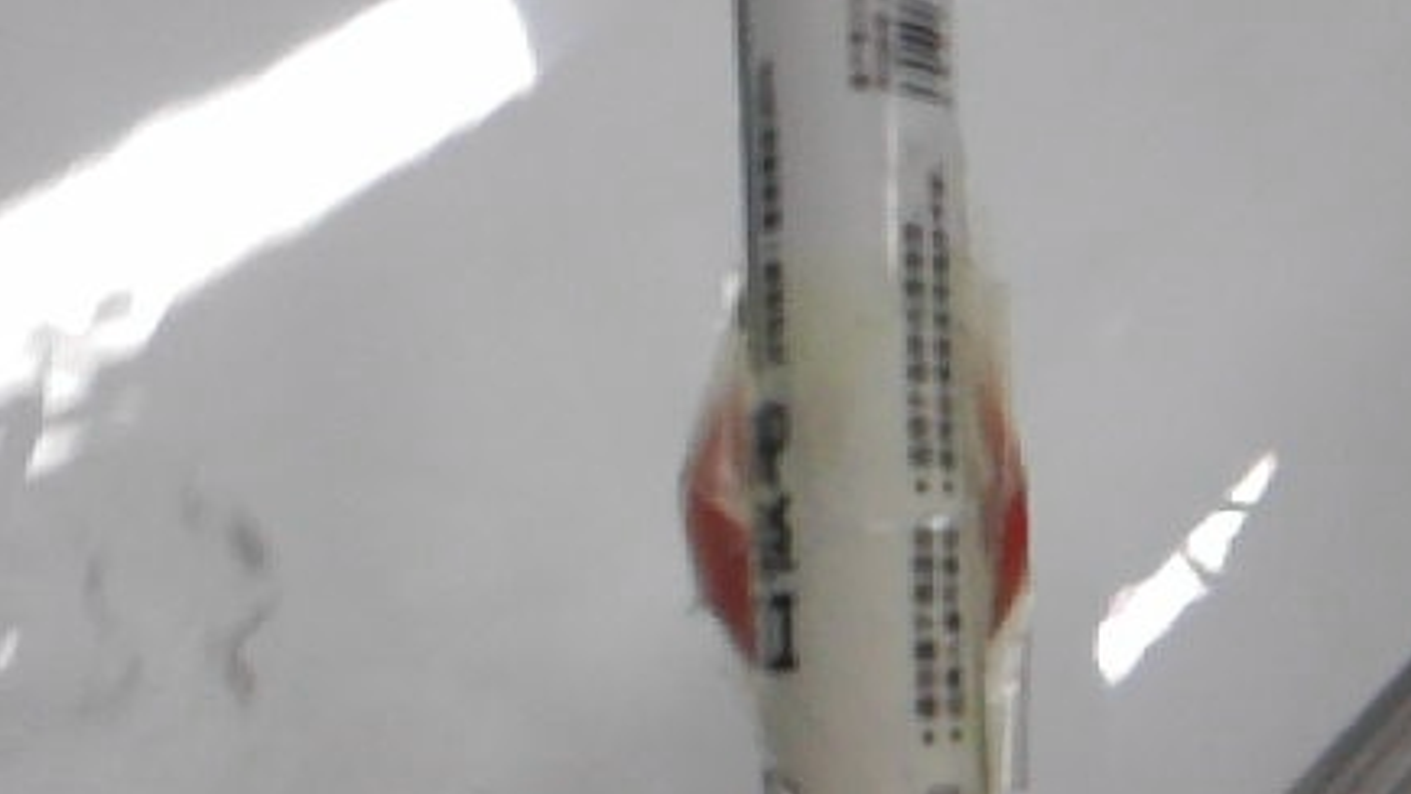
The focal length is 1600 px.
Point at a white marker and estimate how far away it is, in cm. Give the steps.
Location: (885, 515)
Edge pixels: (709, 593), (1019, 559)
Size in the image = √((1019 − 709)² + (593 − 559)²) = 312 px
Actual size ≈ 2.3 cm
Distance from the camera = focal length × actual size / size in the image = 1600 × 2.3 / 312 = 11.8 cm
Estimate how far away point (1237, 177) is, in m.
0.252
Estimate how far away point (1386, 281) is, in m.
0.258
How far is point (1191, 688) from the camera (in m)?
0.219
